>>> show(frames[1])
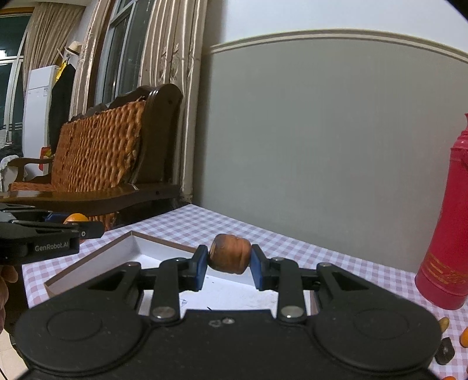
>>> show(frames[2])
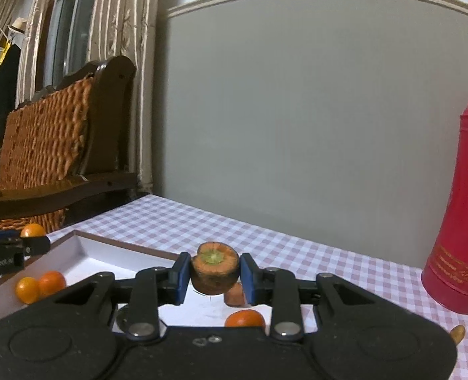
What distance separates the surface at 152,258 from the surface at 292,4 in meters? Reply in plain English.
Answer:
As the crow flies, the surface at 152,258 to the surface at 292,4 is 0.566 m.
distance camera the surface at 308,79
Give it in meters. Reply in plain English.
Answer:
The distance between the lens and the surface at 308,79 is 0.449 m.
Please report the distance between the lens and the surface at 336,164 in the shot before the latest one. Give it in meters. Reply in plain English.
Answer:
The surface at 336,164 in the shot before the latest one lies at roughly 0.475 m from the camera.
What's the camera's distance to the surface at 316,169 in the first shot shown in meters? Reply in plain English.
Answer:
The distance from the camera to the surface at 316,169 in the first shot shown comes out to 0.508 m.
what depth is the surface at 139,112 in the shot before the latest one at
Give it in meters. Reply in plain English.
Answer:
The surface at 139,112 in the shot before the latest one sits 0.628 m from the camera.
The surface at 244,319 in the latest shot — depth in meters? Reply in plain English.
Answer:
The surface at 244,319 in the latest shot has a depth from the camera of 0.216 m.
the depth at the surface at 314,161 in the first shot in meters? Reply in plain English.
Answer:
Seen from the camera, the surface at 314,161 in the first shot lies at a depth of 0.507 m.
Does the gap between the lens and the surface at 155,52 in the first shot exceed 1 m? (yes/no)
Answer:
no
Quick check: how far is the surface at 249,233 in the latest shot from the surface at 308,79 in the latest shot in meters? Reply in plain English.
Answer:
Measured point to point, the surface at 249,233 in the latest shot and the surface at 308,79 in the latest shot are 0.334 m apart.
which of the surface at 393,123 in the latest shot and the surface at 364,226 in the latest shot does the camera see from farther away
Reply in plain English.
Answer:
Of the pair the surface at 393,123 in the latest shot and the surface at 364,226 in the latest shot, the one farther out is the surface at 364,226 in the latest shot.
